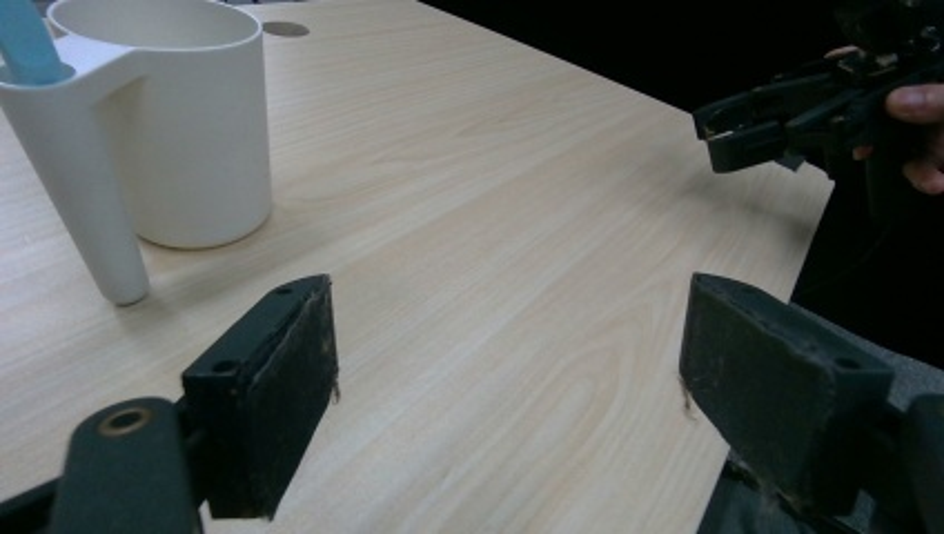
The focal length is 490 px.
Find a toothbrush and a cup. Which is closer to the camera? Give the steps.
Toothbrush: pixel (27, 52), depth ≈ 13.4 cm
Cup: pixel (177, 123), depth ≈ 19.0 cm
Compare the depths: 13.4 < 19.0
Answer: toothbrush
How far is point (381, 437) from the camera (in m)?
0.181
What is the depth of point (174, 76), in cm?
17.8
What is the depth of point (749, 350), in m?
0.078
